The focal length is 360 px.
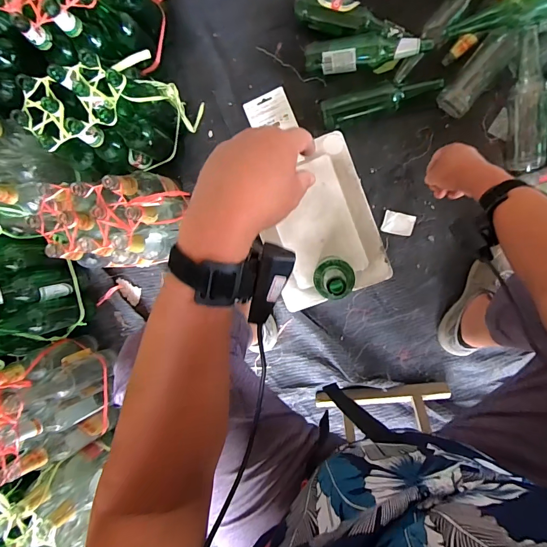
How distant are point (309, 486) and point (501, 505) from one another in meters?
0.19

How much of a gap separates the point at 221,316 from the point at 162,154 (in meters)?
0.65

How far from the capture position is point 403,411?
0.85 metres

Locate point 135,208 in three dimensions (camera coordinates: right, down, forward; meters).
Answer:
(-0.255, -0.120, 0.659)

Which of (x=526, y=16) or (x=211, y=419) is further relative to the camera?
(x=526, y=16)

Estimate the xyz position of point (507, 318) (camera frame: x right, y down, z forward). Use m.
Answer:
(0.385, 0.074, 0.589)

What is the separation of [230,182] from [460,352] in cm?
71.5

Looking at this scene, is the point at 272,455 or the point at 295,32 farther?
the point at 295,32

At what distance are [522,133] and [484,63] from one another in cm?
16.4

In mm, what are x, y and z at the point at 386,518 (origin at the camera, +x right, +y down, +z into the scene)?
(81, 176, 257)

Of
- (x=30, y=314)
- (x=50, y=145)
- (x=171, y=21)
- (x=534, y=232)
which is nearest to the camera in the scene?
(x=534, y=232)

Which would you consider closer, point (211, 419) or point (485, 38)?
point (211, 419)

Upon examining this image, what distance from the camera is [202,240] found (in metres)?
0.28

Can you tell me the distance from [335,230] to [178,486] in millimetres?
549

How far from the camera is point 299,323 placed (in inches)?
33.36

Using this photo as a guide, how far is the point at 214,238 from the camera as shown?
27.7 cm

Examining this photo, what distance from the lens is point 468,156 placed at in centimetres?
54.7

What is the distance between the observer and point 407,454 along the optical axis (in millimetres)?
361

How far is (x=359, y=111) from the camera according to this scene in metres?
0.80

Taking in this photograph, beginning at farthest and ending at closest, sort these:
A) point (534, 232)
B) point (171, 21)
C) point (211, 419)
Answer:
point (171, 21), point (534, 232), point (211, 419)

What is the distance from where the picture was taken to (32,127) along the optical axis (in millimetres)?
682

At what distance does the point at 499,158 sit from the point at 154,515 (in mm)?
903

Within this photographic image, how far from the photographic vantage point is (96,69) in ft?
2.15
